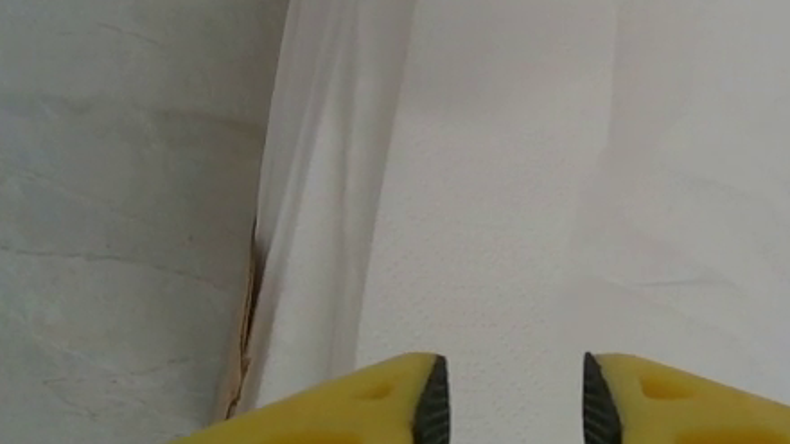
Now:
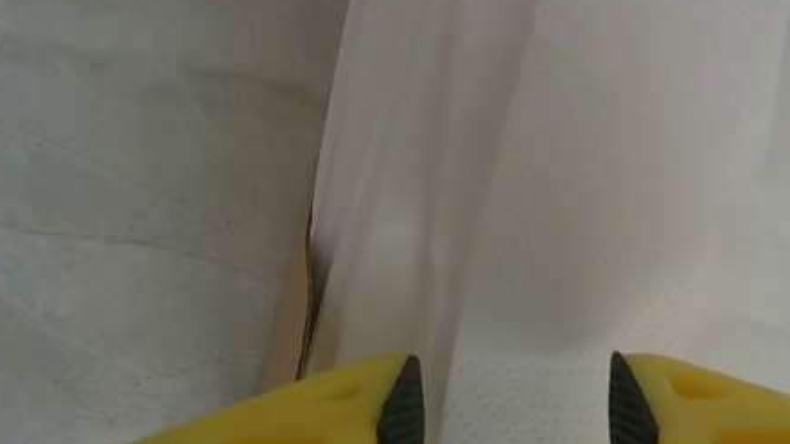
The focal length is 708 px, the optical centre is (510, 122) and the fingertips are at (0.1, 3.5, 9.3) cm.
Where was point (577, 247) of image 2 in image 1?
[454, 225]
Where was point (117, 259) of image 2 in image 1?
[96, 273]
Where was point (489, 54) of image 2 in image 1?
[377, 82]
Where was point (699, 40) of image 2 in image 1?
[541, 65]
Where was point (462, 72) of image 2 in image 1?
[358, 97]
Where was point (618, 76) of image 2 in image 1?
[478, 94]
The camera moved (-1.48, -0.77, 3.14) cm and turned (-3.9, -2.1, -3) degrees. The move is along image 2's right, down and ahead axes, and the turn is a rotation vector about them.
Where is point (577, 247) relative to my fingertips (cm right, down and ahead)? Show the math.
Same point in image 1: (454, 225)
Lens distortion: small
Corrected for the turn = (454, 225) rotated by (3.9, 2.1, 3) degrees = (476, 174)
Shift in x = 476 - 577 = -101 px
Pixels from centre = 476 - 510 = -34 px
Depth = (focal length * move right - pixels from centre * move ahead) / shift = (708 * (-1.48) - (-34) * 3.14) / (-101) = (-1047.84 - (-106.76)) / (-101) = -941.08 / (-101) = 9.3 cm
Right of the camera = (x - centre x) * depth / focal length = (577 - 510) * 9.3 / 708 = 0.9 cm
Down from the camera = (y - centre y) * depth / focal length = (247 - 122) * 9.3 / 708 = 1.6 cm
From the fingertips = (right, down, depth) - fingertips = (0.9, 1.6, 9.3) - (0.1, 3.5, 9.3) = (0.8, -1.9, 0.0) cm
Between the fingers? maybe
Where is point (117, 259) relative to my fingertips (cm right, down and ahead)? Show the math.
Same point in image 1: (96, 273)
Lens distortion: small
Corrected for the turn = (96, 273) rotated by (3.9, 2.1, 3) degrees = (129, 200)
Shift in y = 200 - 259 = -59 px
Pixels from centre = 200 - 122 = 78 px
Depth = (focal length * move down - pixels from centre * move ahead) / shift = (708 * (-0.77) - 78 * 3.14) / (-59) = (-545.16 - 244.92) / (-59) = -790.08 / (-59) = 13.4 cm
Right of the camera = (x - centre x) * depth / focal length = (117 - 510) * 13.4 / 708 = -7.4 cm
Down from the camera = (y - centre y) * depth / focal length = (259 - 122) * 13.4 / 708 = 2.6 cm
From the fingertips = (right, down, depth) - fingertips = (-7.4, 2.6, 13.4) - (0.1, 3.5, 9.3) = (-7.5, -0.9, 4.1) cm
Between the fingers? no
